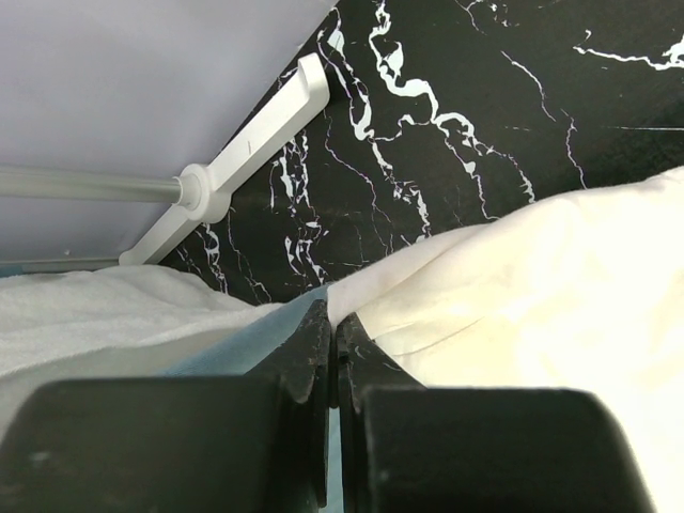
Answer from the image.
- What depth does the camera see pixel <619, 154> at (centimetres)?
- 20.5 centimetres.
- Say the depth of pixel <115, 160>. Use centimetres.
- 37.0 centimetres.
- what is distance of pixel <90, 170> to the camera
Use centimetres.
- 36.6 centimetres.
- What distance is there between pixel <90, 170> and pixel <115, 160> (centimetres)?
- 2.3 centimetres.
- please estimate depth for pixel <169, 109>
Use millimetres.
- 348 millimetres.
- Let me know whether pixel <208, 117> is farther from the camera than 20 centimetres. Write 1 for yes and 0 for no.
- 1
